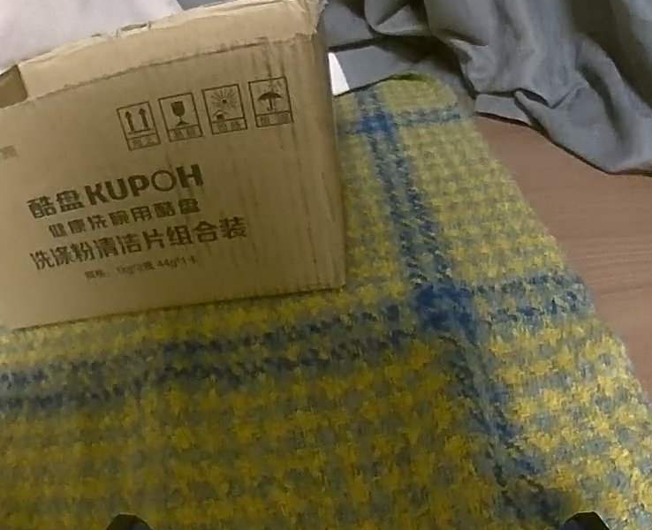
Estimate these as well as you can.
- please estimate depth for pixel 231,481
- 222 mm from the camera.
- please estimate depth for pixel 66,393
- 279 mm from the camera.
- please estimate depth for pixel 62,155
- 252 mm from the camera.
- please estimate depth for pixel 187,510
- 212 mm from the camera.
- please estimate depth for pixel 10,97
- 346 mm from the camera.
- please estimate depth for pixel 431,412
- 236 mm from the camera.
